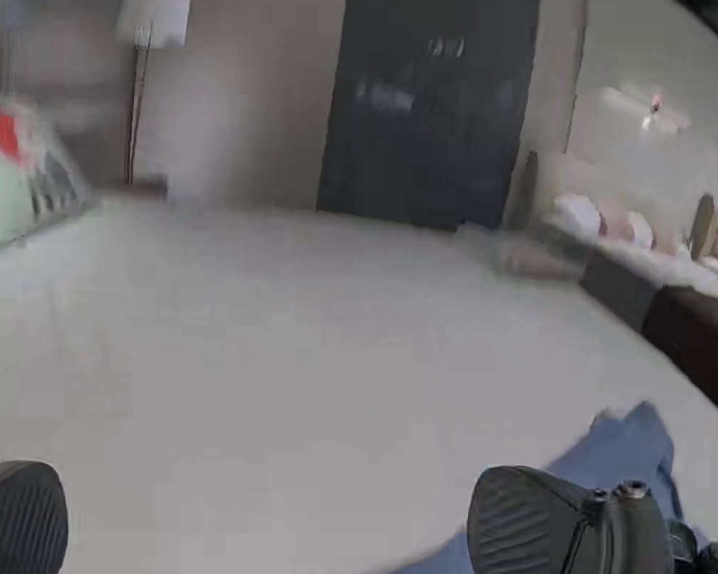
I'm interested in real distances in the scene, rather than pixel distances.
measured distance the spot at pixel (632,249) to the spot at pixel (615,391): 229 cm
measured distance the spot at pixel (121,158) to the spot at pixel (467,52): 250 cm
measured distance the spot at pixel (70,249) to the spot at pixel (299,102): 220 cm
